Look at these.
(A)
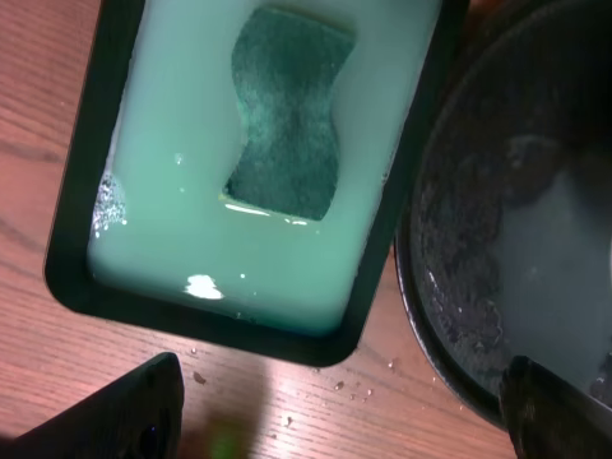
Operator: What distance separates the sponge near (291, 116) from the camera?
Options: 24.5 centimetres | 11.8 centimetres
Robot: 24.5 centimetres
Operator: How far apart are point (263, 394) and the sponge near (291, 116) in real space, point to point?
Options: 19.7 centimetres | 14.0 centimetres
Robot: 19.7 centimetres
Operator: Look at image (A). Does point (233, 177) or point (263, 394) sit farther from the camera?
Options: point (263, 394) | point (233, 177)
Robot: point (263, 394)
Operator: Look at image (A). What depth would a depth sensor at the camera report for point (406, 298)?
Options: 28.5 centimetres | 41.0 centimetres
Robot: 28.5 centimetres
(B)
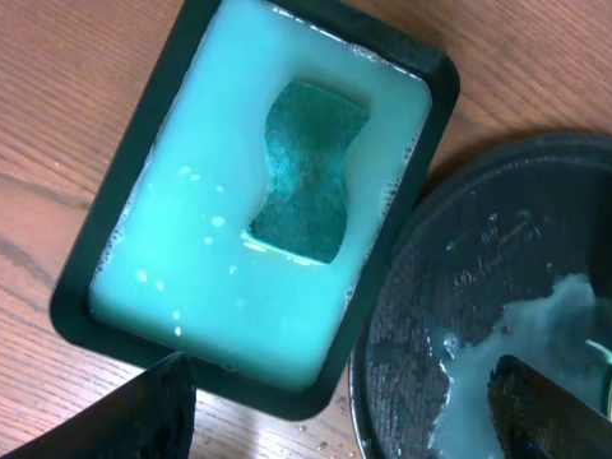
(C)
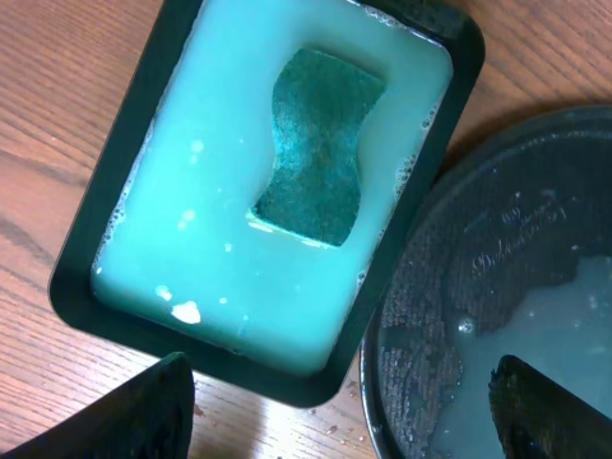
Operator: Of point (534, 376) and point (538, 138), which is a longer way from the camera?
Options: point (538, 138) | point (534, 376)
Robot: point (538, 138)
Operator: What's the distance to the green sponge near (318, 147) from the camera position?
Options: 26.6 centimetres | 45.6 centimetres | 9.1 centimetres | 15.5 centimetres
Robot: 26.6 centimetres
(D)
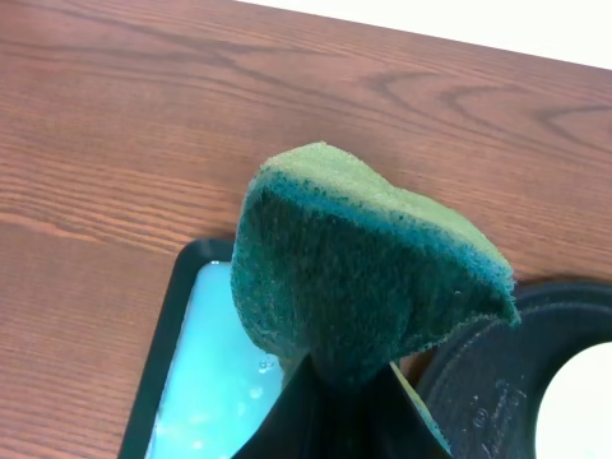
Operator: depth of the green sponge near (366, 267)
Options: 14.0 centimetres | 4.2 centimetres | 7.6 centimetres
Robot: 7.6 centimetres
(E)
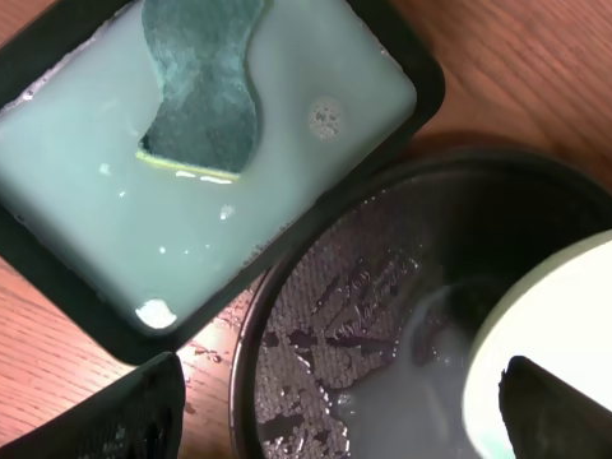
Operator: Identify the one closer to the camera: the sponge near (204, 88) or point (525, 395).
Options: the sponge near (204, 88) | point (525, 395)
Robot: point (525, 395)
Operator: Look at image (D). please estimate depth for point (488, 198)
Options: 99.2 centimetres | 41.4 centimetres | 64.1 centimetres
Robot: 41.4 centimetres
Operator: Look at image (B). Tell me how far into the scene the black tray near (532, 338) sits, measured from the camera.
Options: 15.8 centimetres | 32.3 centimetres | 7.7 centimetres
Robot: 32.3 centimetres
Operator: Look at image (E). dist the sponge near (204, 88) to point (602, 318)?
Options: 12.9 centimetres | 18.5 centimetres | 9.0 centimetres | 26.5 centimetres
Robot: 26.5 centimetres
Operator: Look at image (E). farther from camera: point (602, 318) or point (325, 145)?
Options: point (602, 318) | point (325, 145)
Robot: point (325, 145)
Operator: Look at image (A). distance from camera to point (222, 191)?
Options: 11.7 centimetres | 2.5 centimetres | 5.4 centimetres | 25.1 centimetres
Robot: 25.1 centimetres
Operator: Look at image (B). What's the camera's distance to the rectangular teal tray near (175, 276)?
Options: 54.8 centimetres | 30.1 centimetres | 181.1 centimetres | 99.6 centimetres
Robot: 30.1 centimetres
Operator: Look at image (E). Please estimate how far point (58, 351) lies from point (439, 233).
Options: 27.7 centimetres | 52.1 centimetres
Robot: 27.7 centimetres
